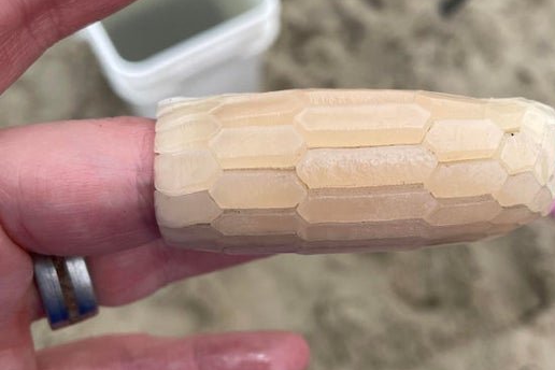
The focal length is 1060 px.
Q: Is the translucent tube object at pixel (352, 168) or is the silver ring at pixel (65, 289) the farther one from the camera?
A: silver ring
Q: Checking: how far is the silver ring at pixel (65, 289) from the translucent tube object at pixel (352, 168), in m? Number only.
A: 0.058
